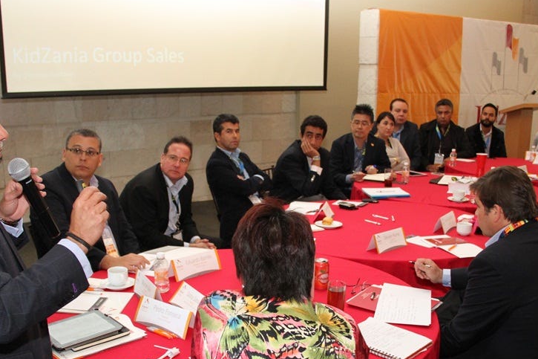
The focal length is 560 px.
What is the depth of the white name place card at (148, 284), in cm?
236.7
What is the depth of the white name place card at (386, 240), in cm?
311.7
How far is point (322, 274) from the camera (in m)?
2.514
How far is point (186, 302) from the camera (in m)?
2.283
